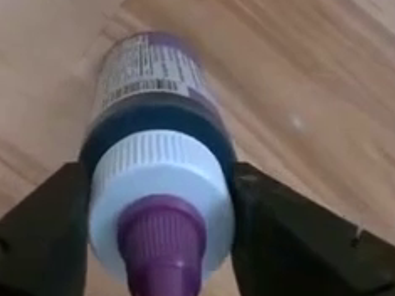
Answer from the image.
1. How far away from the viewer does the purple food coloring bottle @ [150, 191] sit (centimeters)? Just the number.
9.7
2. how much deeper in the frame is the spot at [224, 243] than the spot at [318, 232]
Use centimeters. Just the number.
2.2
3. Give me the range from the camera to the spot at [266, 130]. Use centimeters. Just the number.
19.6
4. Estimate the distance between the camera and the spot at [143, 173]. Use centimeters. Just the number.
9.7
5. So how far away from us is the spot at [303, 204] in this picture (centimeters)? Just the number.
8.9
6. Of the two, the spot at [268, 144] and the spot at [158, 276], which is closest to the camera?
spot at [158, 276]
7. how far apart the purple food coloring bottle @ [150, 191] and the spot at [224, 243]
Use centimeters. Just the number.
1.6
